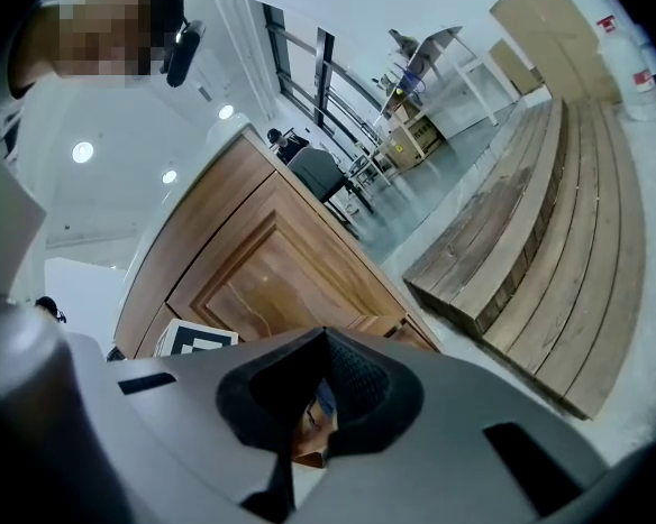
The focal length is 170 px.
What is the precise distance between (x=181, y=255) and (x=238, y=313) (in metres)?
0.122

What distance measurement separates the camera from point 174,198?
0.594ft

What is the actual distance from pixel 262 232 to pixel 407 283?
58.7 cm

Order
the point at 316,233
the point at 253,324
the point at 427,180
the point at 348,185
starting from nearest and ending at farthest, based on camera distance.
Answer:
the point at 316,233
the point at 253,324
the point at 427,180
the point at 348,185

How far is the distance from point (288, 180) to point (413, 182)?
1.398m

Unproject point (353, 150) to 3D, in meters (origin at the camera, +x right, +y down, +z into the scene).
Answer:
(0.699, -3.049, 4.078)

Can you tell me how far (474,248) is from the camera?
44.0 cm

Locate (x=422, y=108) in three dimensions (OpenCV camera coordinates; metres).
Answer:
(1.024, -1.624, 1.252)

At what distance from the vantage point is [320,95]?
2.973m

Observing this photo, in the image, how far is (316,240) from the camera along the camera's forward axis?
214 millimetres

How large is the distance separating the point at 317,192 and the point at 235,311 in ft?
4.357

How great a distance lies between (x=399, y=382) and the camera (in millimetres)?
55

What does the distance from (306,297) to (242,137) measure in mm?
239

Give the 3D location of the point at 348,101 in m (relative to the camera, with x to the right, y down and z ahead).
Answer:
(0.436, -3.338, 2.657)

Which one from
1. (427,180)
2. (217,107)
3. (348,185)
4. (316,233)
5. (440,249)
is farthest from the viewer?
(217,107)

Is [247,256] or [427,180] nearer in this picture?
[247,256]

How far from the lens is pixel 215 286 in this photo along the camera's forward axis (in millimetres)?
222

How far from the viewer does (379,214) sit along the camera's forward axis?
4.092ft

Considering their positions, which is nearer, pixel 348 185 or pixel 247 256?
pixel 247 256

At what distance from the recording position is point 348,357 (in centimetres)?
8.3

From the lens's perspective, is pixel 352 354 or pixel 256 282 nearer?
pixel 352 354

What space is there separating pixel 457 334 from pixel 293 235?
24.41 inches

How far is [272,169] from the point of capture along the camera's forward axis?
0.634 ft
